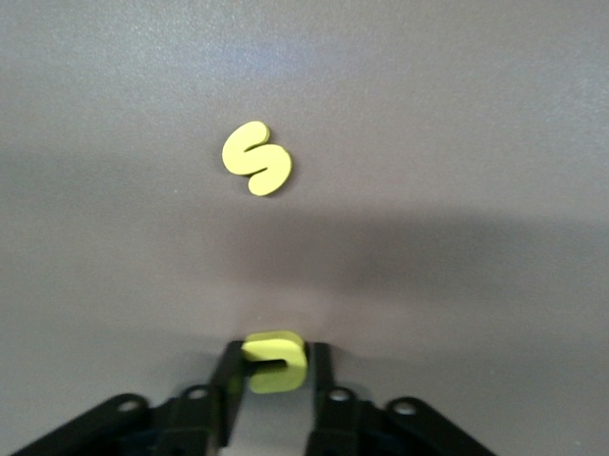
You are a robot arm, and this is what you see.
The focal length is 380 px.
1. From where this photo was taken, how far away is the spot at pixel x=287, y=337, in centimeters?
The distance between the lens and the spot at pixel x=287, y=337 is 14.9 centimeters.
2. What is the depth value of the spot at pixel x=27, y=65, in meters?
Along the camera's viewing axis, the spot at pixel x=27, y=65 is 0.138 meters out.
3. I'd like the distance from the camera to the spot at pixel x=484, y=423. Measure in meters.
The range from the camera to the spot at pixel x=484, y=423 is 0.161 meters.
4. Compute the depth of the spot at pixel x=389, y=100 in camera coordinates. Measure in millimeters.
The distance from the camera to the spot at pixel x=389, y=100 is 136 millimeters.
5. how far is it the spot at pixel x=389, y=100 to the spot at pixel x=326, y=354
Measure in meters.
From the spot at pixel x=389, y=100 to the spot at pixel x=326, y=354 it is 0.097 meters.
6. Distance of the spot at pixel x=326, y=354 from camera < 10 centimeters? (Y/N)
N
